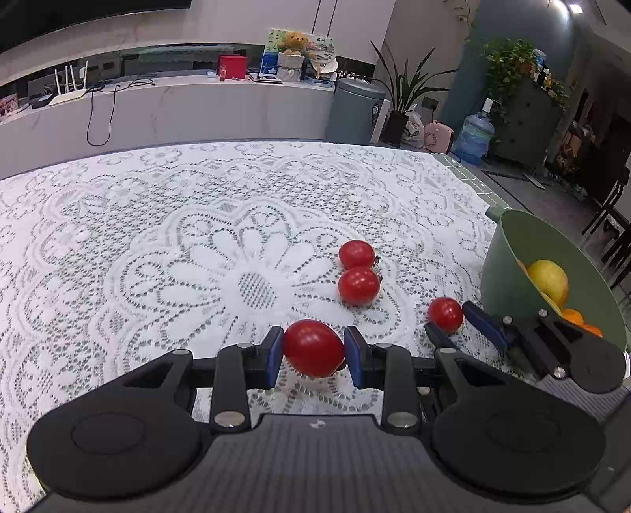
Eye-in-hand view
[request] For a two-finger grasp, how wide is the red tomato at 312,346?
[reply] The red tomato at 312,346: about 3.4 cm.
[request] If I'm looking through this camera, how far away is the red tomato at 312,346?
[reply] It's 14.5 cm away.
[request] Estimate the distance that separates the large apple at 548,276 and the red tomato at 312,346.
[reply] Somewhere around 27.5 cm.
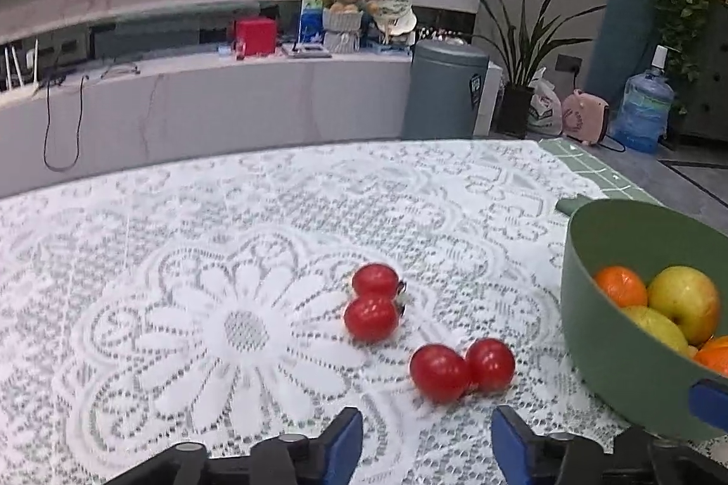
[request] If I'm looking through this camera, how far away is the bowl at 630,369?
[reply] It's 23.4 cm away.
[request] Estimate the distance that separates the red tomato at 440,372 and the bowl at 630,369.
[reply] Somewhere around 10.4 cm.
